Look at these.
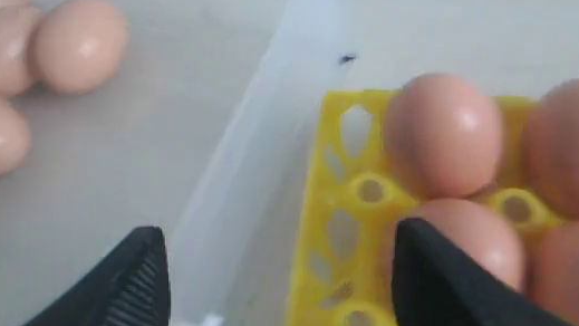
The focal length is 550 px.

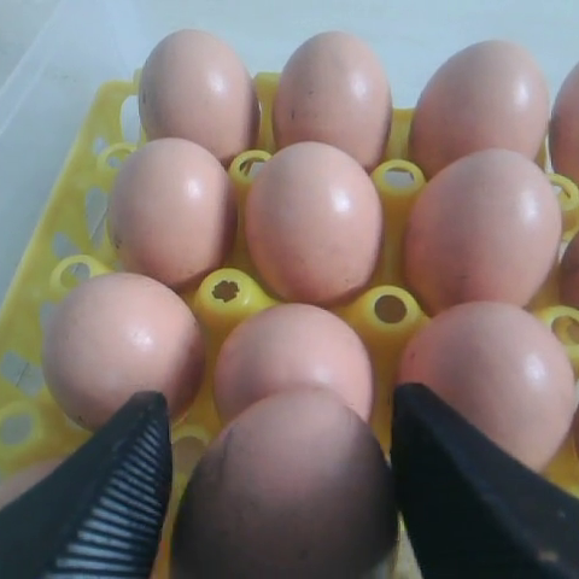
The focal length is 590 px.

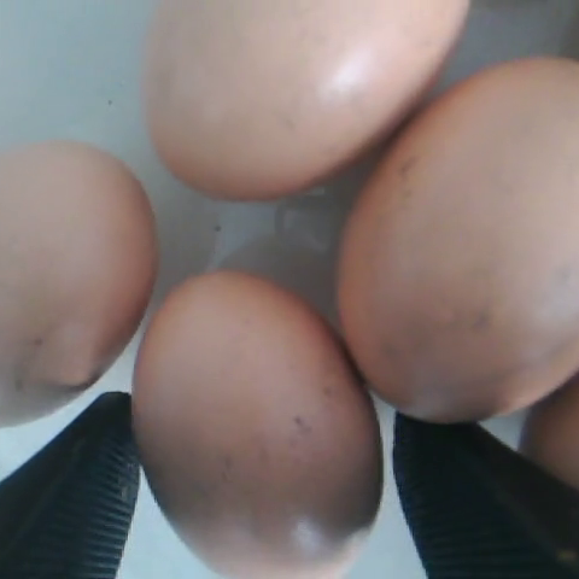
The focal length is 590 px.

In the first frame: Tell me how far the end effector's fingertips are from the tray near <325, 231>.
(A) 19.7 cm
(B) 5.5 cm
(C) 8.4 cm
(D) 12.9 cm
(C) 8.4 cm
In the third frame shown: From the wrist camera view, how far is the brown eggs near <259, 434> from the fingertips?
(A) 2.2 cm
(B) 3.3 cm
(B) 3.3 cm
